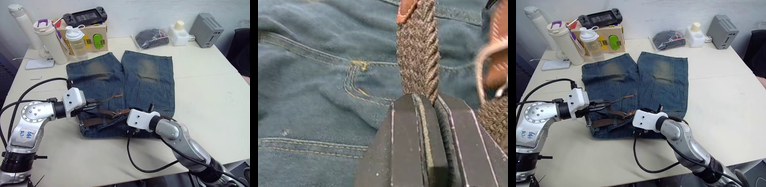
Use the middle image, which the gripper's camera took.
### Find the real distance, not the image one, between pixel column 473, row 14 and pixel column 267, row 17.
Straight line: 20.0 cm.

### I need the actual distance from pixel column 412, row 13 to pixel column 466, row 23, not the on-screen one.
About 14.2 cm.

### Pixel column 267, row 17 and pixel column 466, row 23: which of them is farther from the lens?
Pixel column 267, row 17 is the farther one.

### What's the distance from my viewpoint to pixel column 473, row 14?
Its depth is about 24.5 cm.

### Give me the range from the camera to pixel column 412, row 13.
About 11.6 cm.

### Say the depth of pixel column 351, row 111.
Looks like 22.8 cm.

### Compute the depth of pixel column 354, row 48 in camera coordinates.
26.7 cm, roughly.

